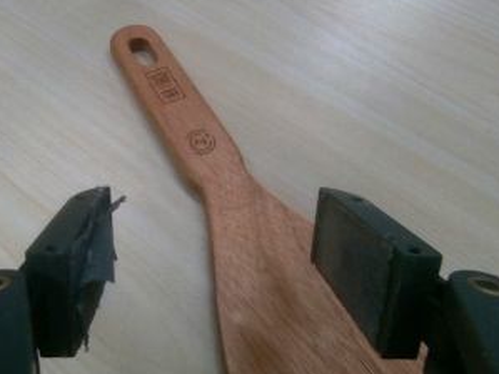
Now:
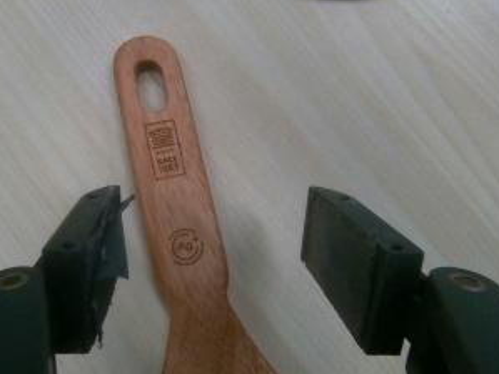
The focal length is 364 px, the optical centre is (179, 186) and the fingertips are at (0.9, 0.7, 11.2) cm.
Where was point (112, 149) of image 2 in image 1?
[122, 102]
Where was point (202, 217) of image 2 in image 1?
[207, 121]
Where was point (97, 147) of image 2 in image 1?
[110, 103]
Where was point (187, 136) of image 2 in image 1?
[180, 74]
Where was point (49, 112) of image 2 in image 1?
[65, 88]
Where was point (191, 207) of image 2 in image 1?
[196, 116]
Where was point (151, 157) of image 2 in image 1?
[155, 91]
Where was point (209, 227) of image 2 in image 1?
[215, 126]
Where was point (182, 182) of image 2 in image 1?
[185, 102]
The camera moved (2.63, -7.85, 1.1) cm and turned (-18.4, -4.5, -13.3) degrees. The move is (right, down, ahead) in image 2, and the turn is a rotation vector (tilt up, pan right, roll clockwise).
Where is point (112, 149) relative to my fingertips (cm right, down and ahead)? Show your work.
Match in image 1: (122, 102)
Lens distortion: small
Without the rotation = (122, 102) rotated by (18.4, 4.5, 13.3) degrees = (183, -44)
Parallax in y = -44 - 149 = -193 px
Pixels from centre = -44 - 186 = -230 px
Depth = (focal length · move down - pixels from centre · move ahead) / parallax = (364 · (-7.85) - (-230) · 1.1) / (-193) = (-2857.4 - (-253)) / (-193) = -2604.4 / (-193) = 13.5 cm
Right of the camera = (x - centre x) · depth / focal length = (112 - 179) · 13.5 / 364 = -2.5 cm
Down from the camera = (y - centre y) · depth / focal length = (149 - 186) · 13.5 / 364 = -1.4 cm
From the fingertips = (right, down, depth) - fingertips = (-2.5, -1.4, 13.5) - (0.9, 0.7, 11.2) = (-3.4, -2.1, 2.3) cm
Between the fingers? no
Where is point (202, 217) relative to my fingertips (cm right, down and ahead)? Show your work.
Match in image 1: (207, 121)
Lens distortion: small
Without the rotation = (207, 121) rotated by (18.4, 4.5, 13.3) degrees = (272, 1)
Parallax in y = 1 - 217 = -216 px
Pixels from centre = 1 - 186 = -185 px
Depth = (focal length · move down - pixels from centre · move ahead) / parallax = (364 · (-7.85) - (-185) · 1.1) / (-216) = (-2857.4 - (-203.5)) / (-216) = -2653.9 / (-216) = 12.3 cm
Right of the camera = (x - centre x) · depth / focal length = (202 - 179) · 12.3 / 364 = 0.8 cm
Down from the camera = (y - centre y) · depth / focal length = (217 - 186) · 12.3 / 364 = 1.0 cm
From the fingertips = (right, down, depth) - fingertips = (0.8, 1.0, 12.3) - (0.9, 0.7, 11.2) = (-0.1, 0.3, 1.1) cm
Between the fingers? maybe
